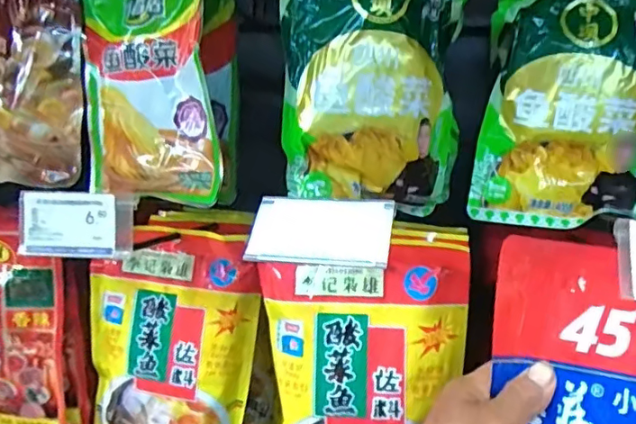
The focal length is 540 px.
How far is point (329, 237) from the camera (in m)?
0.304
